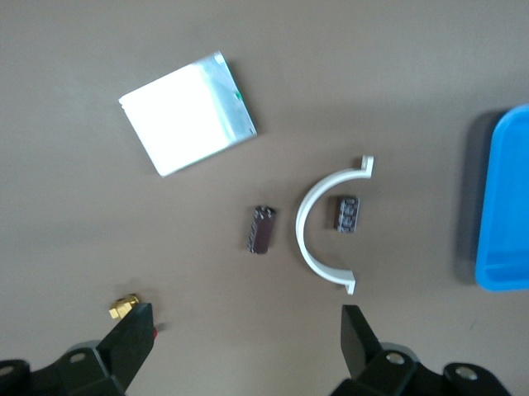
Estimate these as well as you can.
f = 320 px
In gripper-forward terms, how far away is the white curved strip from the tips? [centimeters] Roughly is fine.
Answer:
29 centimetres.
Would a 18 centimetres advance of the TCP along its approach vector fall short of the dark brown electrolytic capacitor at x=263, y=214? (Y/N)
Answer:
Y.
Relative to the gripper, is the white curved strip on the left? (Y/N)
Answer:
N.
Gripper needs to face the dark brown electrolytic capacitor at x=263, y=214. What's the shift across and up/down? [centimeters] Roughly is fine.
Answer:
0 centimetres right / 2 centimetres up.
